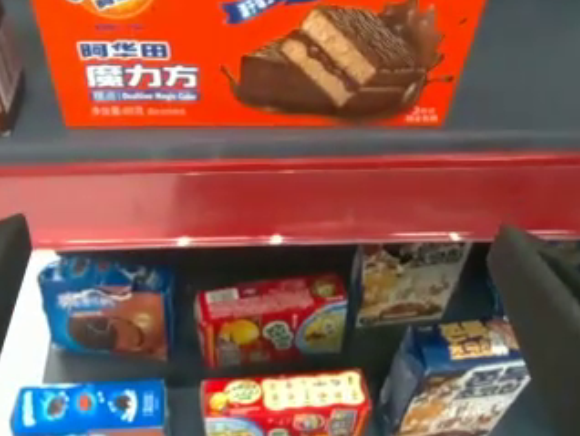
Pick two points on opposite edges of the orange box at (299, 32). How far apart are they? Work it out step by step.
True size ≈ 15.7 cm
Opposite edges: (42, 32), (473, 32)
Size in the image = 473 - 42 = 431 px
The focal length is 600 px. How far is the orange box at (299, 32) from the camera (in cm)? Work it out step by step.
Depth = focal length × true size / size in the image = 600 × 15.7 / 431 = 21.9 cm
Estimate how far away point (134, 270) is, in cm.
52.0
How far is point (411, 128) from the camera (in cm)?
24.6
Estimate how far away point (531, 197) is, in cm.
24.2
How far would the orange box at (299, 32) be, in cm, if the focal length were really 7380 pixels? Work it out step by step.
Depth = focal length × true size / size in the image = 7380 × 15.7 / 431 = 268.8 cm
